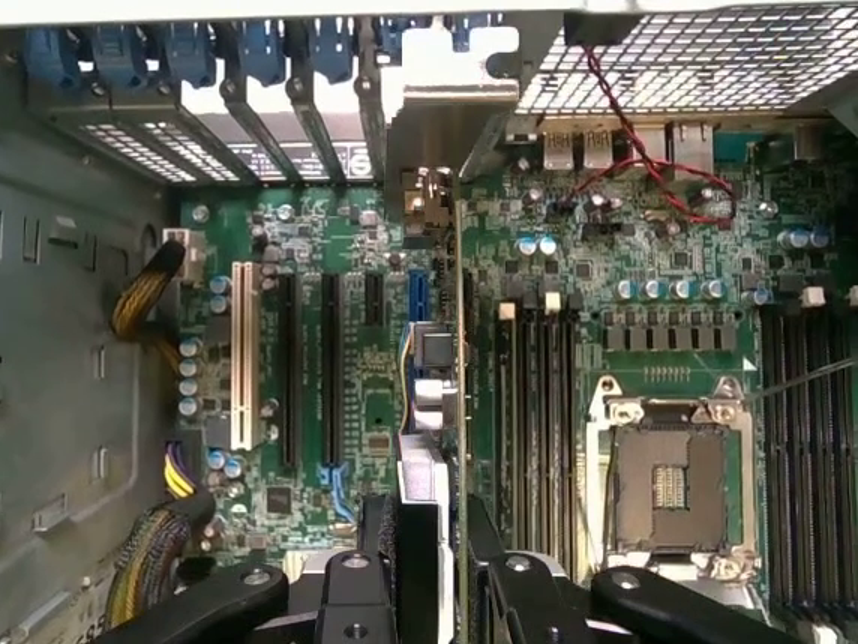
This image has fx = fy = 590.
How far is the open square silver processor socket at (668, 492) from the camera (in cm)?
27.4
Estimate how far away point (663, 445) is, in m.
0.271
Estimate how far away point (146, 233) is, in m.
0.269
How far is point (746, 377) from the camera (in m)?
0.273
